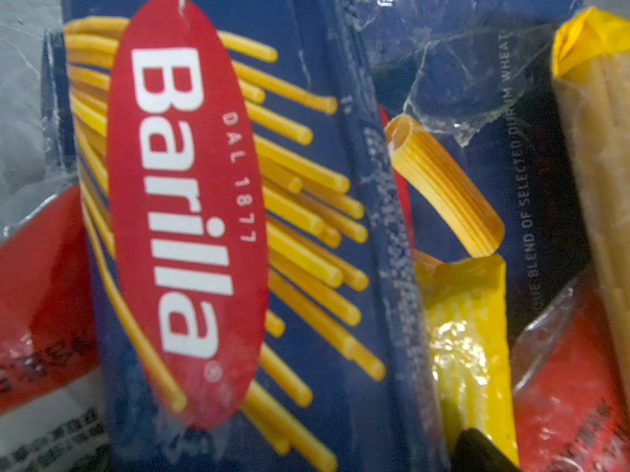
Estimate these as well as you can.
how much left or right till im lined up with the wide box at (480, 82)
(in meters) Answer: right by 0.069 m
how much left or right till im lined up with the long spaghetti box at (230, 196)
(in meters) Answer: left by 0.013 m
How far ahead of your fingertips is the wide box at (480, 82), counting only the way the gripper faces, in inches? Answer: 3.4 in
